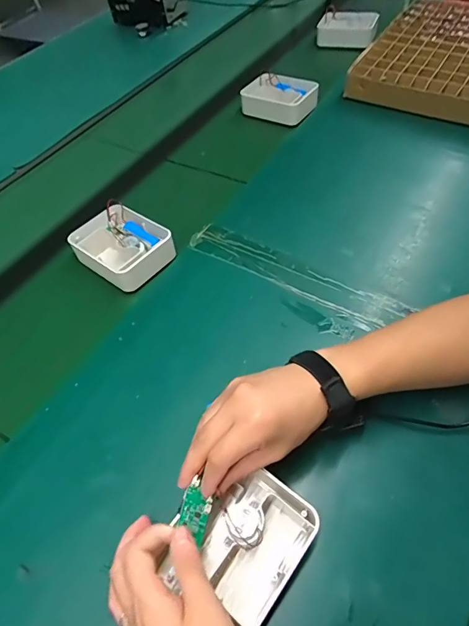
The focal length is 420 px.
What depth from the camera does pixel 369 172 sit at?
0.656m

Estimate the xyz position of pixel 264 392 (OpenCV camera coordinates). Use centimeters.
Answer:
(2.4, 6.3, 33.3)

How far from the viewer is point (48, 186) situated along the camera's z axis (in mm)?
773

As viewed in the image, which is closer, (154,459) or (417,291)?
(154,459)

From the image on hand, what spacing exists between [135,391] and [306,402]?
0.690 feet

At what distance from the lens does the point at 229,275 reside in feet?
1.832

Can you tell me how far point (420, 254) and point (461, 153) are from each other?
0.831 ft

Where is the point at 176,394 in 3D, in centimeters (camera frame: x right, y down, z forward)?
(-6.3, 8.8, 45.5)

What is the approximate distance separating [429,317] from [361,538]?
21.4 cm

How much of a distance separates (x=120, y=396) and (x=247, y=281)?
21.6 cm

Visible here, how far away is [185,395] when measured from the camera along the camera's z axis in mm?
453

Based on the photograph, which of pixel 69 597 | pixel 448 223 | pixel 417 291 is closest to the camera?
pixel 69 597

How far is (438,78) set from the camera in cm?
71.9

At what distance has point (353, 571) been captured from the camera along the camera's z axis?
359 millimetres

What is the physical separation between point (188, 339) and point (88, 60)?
0.877 meters

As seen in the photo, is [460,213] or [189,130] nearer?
[460,213]

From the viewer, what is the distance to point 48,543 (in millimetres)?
384

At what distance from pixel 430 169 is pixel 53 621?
0.747 m

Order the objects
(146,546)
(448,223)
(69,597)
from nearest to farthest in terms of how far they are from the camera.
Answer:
(146,546)
(69,597)
(448,223)

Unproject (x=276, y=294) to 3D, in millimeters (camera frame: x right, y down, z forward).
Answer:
(54, -24, 533)

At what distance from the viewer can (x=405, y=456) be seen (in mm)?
406

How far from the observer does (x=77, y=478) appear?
1.364 ft
